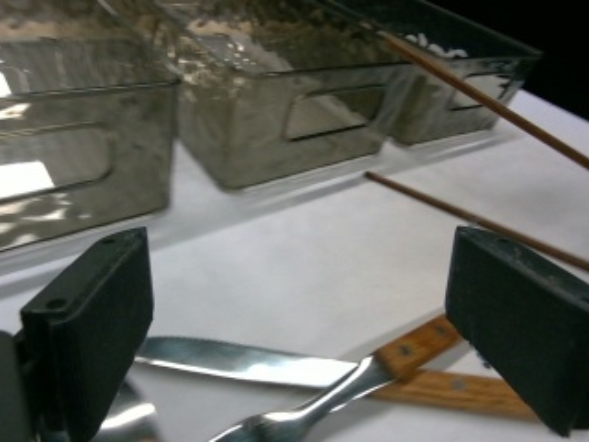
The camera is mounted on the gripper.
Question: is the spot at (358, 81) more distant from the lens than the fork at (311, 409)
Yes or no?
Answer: Yes

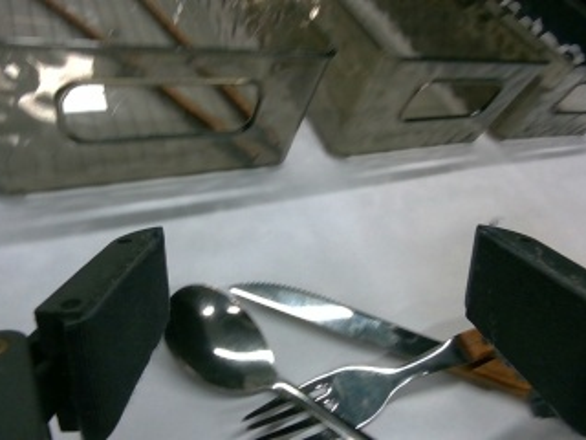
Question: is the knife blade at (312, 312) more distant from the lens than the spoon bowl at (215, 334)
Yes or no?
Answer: Yes

